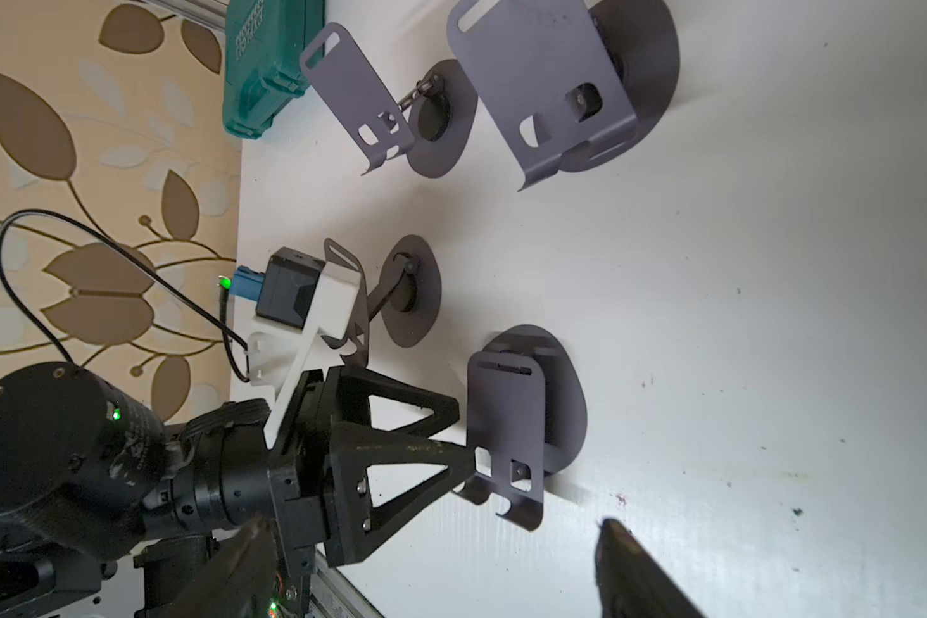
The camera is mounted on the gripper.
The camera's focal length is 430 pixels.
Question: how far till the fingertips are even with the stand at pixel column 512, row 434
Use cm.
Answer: 12.6 centimetres.

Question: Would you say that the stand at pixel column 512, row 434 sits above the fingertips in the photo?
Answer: Yes.

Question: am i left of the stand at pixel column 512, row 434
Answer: yes

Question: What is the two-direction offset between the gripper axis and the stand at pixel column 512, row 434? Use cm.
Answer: 4.4 centimetres right, then 8.2 centimetres down.

